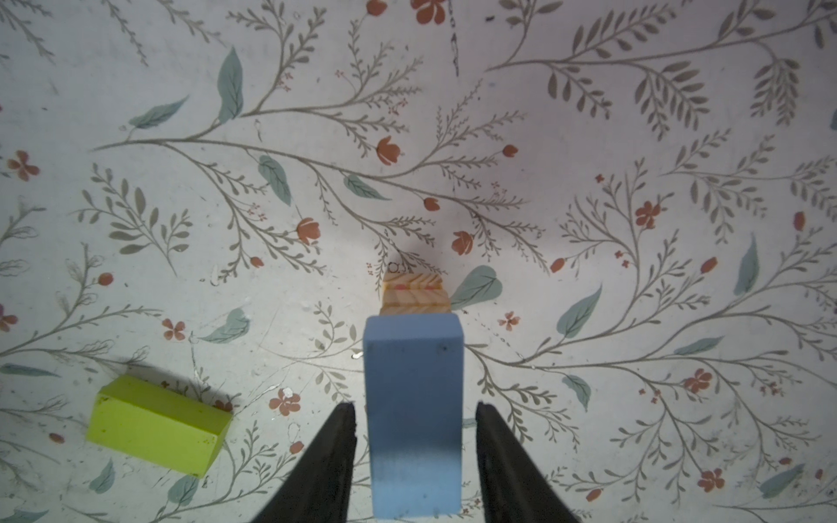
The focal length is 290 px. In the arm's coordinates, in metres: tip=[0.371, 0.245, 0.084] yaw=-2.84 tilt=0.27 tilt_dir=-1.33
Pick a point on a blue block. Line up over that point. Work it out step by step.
Blue block: pixel (414, 362)
Where the gripper would land: (412, 422)
Error right in the picture ≈ 0.000 m
Error up in the picture ≈ 0.025 m
Picture right, in the arm's axes = (cos(yaw), sin(yaw)) = (cos(-2.84), sin(-2.84)) = (-0.955, -0.297)
Picture up, in the arm's axes = (-sin(yaw), cos(yaw)) = (0.297, -0.955)
Move = error right · picture right + error up · picture up = 0.000 · (-0.955, -0.297) + 0.025 · (0.297, -0.955) = (0.007, -0.024) m
Target = tip + move = (0.371, 0.245) + (0.007, -0.024) = (0.378, 0.221) m
Length of the move = √(0.007² + (-0.024)²) = 0.025 m
Lined up to begin with (within 0.02 m)? 0.025 ≥ 0.02, so no
